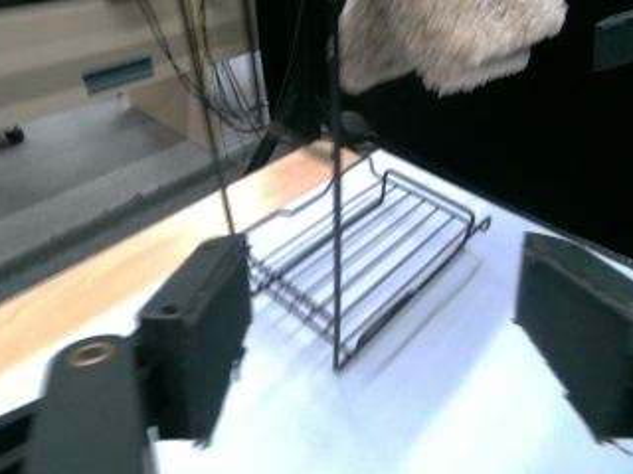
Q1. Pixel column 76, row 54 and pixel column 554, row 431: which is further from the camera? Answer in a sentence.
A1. Pixel column 76, row 54 is deeper.

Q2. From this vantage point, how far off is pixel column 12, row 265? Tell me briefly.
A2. 1.26 m.

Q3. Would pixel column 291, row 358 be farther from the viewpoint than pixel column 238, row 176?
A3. no

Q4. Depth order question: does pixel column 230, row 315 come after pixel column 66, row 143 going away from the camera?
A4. no

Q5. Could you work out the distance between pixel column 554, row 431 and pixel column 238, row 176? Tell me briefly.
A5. Roughly 1.39 m in a straight line.

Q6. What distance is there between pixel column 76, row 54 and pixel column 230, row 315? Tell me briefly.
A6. Around 1.39 m, point to point.

